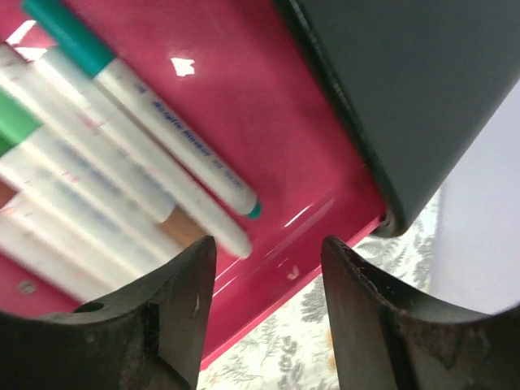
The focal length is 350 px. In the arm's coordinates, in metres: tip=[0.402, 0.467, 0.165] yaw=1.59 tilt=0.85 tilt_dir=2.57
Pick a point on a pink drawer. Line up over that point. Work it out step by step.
Pink drawer: pixel (250, 101)
Spot straight below the gripper: (233, 225)
Gap right in the picture: about 0.006 m
Gap up in the picture: about 0.059 m
Picture right, in the arm's axes = (cos(yaw), sin(yaw)) = (cos(1.59), sin(1.59)) = (-0.019, 1.000)
Picture up, in the arm's axes = (-sin(yaw), cos(yaw)) = (-1.000, -0.019)
Move = gap right * picture right + gap up * picture up = 0.006 * (-0.019, 1.000) + 0.059 * (-1.000, -0.019) = (-0.059, 0.005) m
New position = tip + move = (0.402, 0.467) + (-0.059, 0.005) = (0.343, 0.472) m
Length of the move = sqrt((-0.059)^2 + 0.005^2) = 0.059 m
Already lined up (within 0.02 m)? 0.059 >= 0.02, so no
